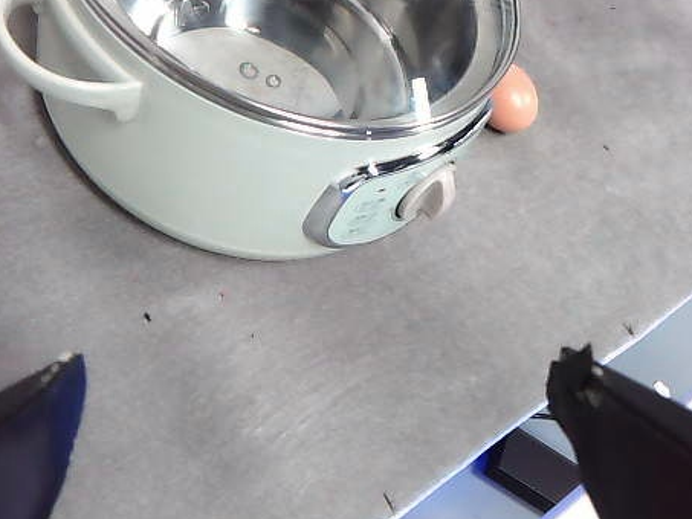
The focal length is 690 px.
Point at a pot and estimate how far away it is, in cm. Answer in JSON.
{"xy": [277, 46], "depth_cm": 47.5}
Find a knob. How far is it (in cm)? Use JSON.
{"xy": [430, 196], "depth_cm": 35.7}
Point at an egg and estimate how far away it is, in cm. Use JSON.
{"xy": [515, 95], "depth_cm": 51.7}
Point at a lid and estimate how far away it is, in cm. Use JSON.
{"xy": [329, 5], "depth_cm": 46.9}
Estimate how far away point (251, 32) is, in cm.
47.3
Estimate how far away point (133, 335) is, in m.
0.364
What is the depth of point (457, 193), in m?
0.488
